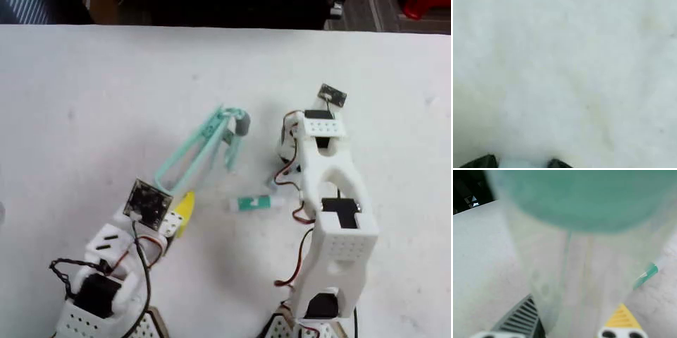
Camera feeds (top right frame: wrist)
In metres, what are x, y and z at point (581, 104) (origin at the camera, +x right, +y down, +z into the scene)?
(0.006, 0.007, 0.134)

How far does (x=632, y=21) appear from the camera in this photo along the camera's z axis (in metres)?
0.13

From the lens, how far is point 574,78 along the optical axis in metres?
0.13

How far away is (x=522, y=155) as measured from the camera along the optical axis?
0.14m

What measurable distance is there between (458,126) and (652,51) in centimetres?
7.1

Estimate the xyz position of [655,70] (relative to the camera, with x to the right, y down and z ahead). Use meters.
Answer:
(0.030, -0.004, 0.135)

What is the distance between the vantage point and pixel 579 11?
0.13m

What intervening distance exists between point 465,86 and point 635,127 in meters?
0.06

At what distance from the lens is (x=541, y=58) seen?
129 mm

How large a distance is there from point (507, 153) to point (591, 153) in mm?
30

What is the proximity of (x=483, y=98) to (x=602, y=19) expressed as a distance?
1.83 inches

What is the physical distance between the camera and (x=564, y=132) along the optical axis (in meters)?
0.14

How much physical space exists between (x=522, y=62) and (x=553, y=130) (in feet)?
0.09

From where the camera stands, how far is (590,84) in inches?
5.23

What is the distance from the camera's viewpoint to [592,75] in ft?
0.43

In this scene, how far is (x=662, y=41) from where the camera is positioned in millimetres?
133

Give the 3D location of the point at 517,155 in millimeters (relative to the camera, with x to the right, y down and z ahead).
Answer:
(-17, 26, 138)

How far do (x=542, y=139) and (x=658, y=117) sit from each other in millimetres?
41
